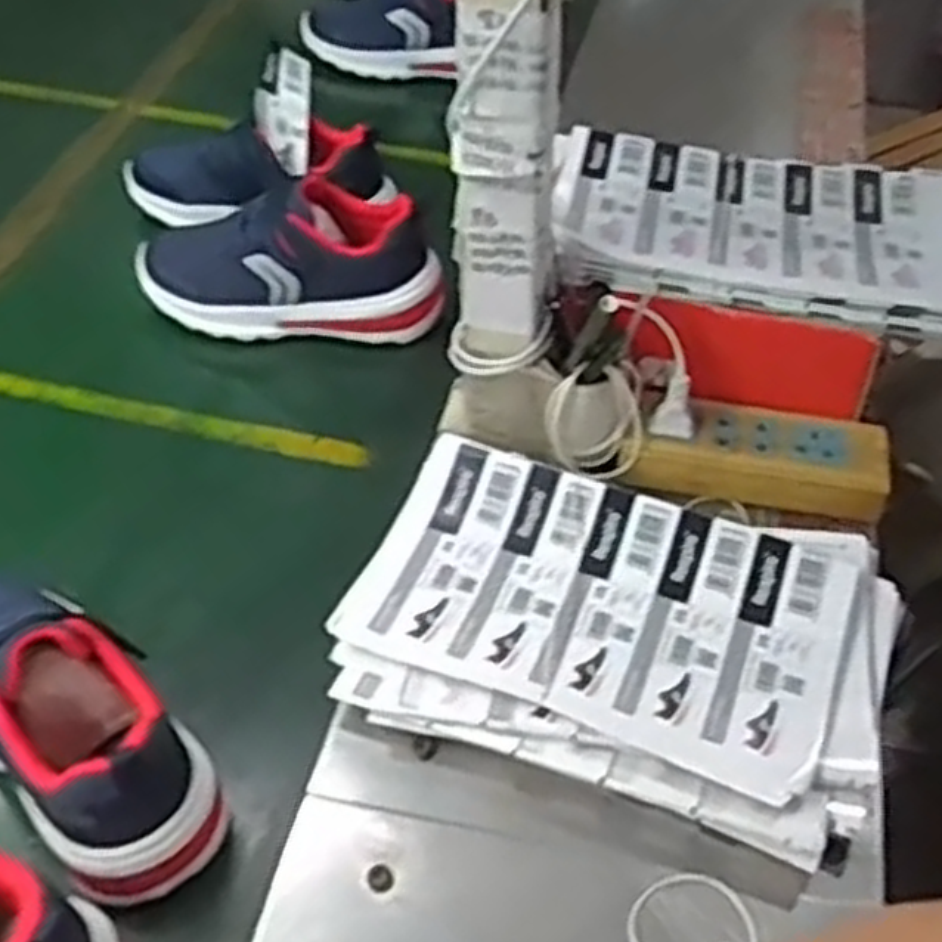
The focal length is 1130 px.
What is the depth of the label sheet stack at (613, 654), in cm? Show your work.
Opposite edges: (339, 599), (875, 785)
Actual size ≈ 29.4 cm
Size in the image = √((875 − 339)² + (785 − 599)²) = 567 px
Distance = focal length × actual size ÷ size in the image = 1130 × 29.4 ÷ 567 = 58.6 cm
